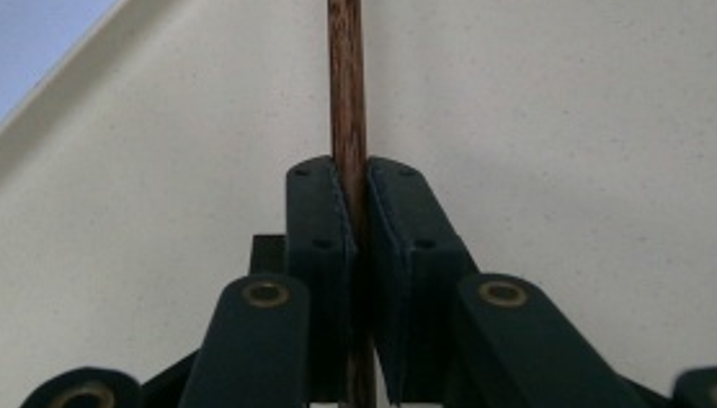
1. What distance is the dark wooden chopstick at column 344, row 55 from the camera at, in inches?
Somewhere near 4.0 in.
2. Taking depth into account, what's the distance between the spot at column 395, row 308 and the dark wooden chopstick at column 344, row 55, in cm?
Somewhere around 4.9 cm.
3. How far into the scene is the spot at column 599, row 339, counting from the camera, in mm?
It's about 111 mm away.
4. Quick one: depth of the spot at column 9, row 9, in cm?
Estimated at 17.2 cm.
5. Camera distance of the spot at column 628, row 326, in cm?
I'd estimate 11.0 cm.
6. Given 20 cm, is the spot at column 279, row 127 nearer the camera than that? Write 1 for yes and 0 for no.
1
